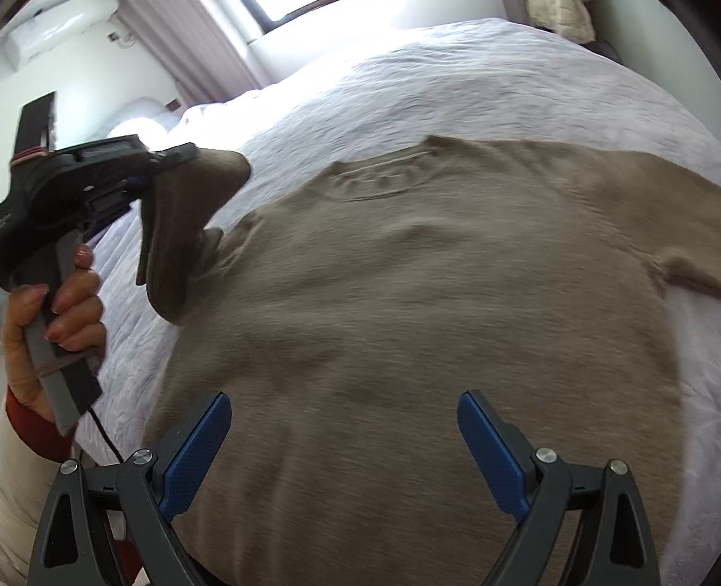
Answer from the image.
Which object lies further away from the lens, the spot at (509, 120) or the spot at (212, 431)? The spot at (509, 120).
Distance of the spot at (523, 180) from camera < 30 centimeters? Return a boolean. True
Determine the distance from the spot at (523, 180) to the spot at (389, 320). 16.7 centimeters.
Measured from the camera, is the spot at (468, 534) farther than the spot at (389, 320)? Return a boolean. False
How far does the camera sit from the spot at (497, 95)? 30.3 centimeters.
Checking: how far is the spot at (497, 95) from the spot at (509, 120)? 7.7 centimeters.
What's the depth to the spot at (449, 477)? 11.6 centimeters.
Compute the norm of the vector from the spot at (449, 477) to the spot at (212, 431). 10.6 centimeters.
